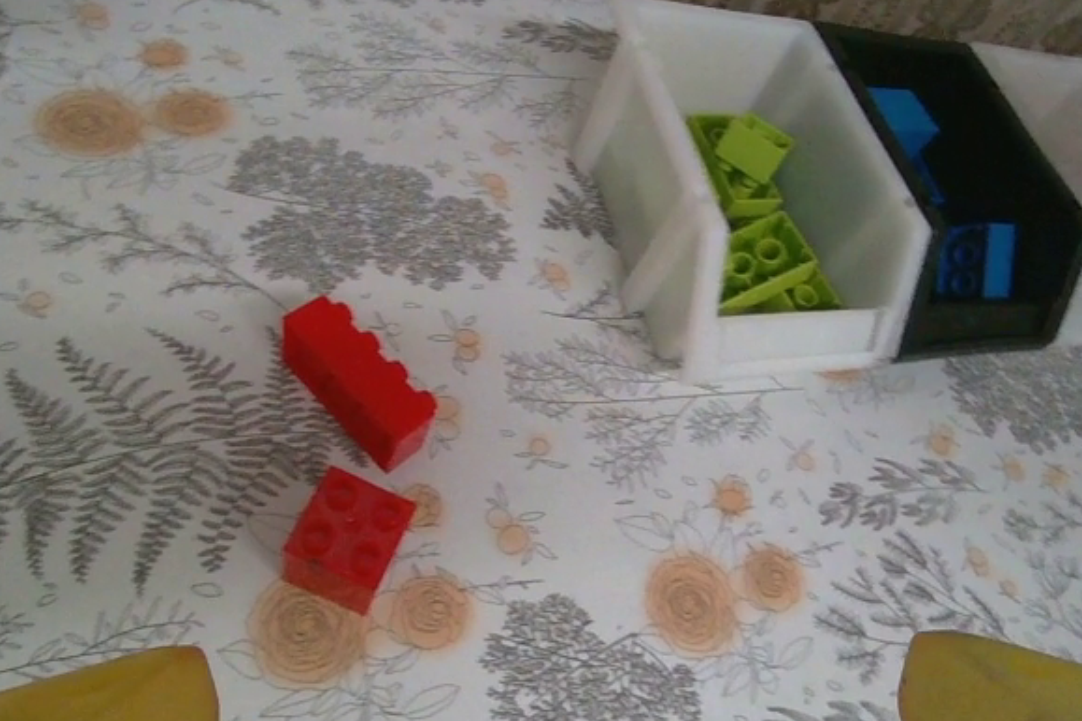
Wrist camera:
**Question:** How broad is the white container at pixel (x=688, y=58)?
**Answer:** 13.1 cm

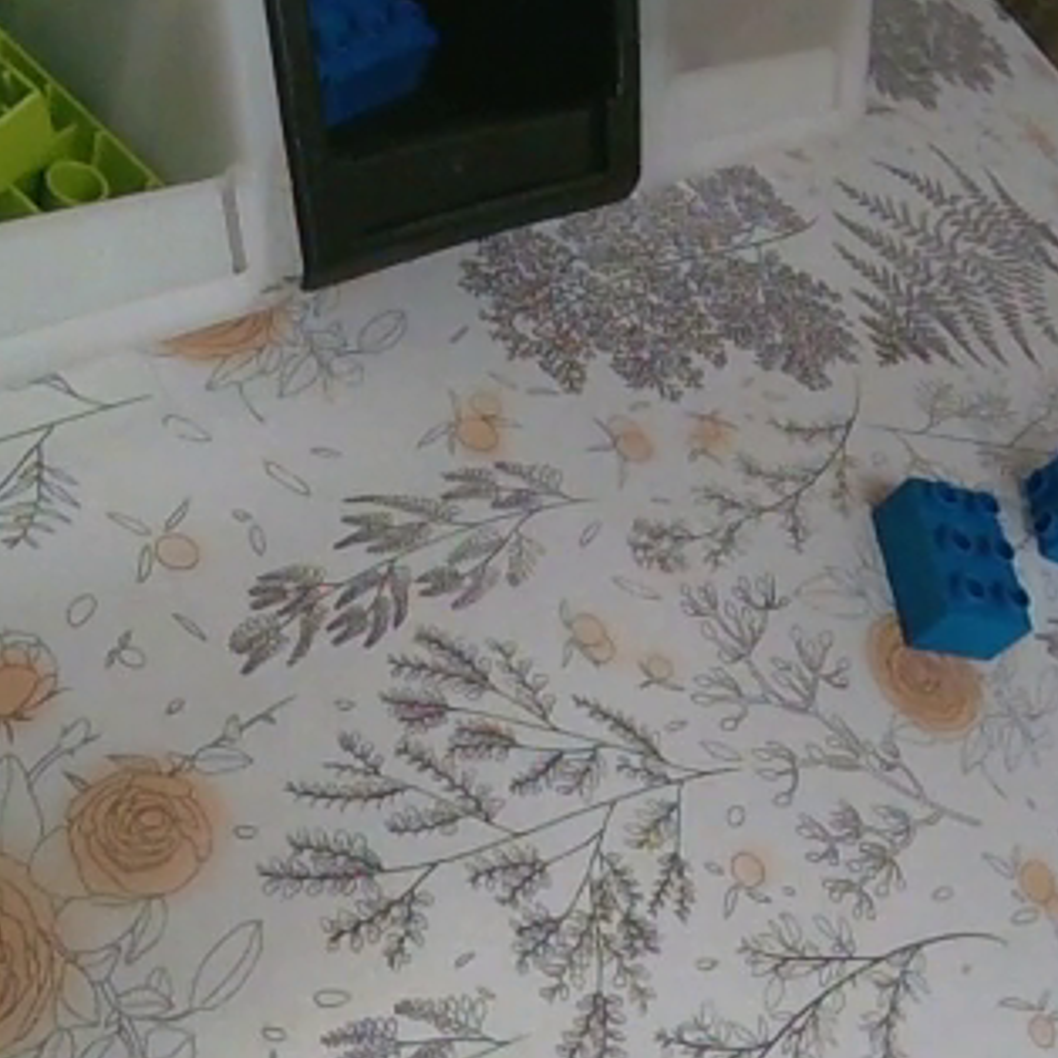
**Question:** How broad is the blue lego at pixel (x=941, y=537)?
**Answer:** 3.5 cm

